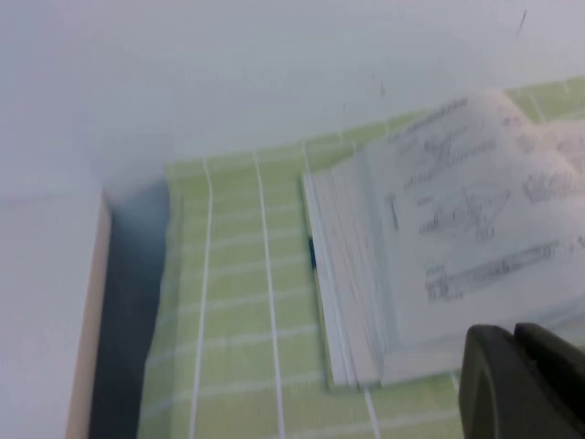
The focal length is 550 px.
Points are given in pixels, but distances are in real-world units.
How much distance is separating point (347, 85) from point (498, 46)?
16.9cm

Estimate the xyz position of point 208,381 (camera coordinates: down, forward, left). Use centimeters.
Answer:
(9.6, 34.2, 5.0)

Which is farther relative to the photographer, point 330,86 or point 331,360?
point 330,86

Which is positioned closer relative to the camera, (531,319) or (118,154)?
(531,319)

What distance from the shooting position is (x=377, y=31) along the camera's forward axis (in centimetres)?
56.9

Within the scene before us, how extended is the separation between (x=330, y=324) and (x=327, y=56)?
317 millimetres

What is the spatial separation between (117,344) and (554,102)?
23.96 inches

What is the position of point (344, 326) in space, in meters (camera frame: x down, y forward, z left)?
(0.066, 0.364, -0.036)

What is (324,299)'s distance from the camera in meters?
0.390

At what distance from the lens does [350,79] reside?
1.941 ft

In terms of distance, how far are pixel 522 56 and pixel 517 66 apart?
11 millimetres

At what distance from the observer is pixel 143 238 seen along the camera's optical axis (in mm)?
659

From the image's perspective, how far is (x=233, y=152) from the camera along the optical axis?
23.98 inches

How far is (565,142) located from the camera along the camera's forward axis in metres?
0.509

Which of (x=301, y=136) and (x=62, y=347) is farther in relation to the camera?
(x=301, y=136)

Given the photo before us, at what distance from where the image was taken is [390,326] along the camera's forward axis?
0.349 m

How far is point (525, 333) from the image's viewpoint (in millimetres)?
105

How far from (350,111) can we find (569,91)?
9.46 inches

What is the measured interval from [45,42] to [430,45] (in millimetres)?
381

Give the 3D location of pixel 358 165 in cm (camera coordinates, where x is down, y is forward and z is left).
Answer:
(-6.1, 53.8, -6.8)

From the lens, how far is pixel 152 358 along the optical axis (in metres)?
0.371
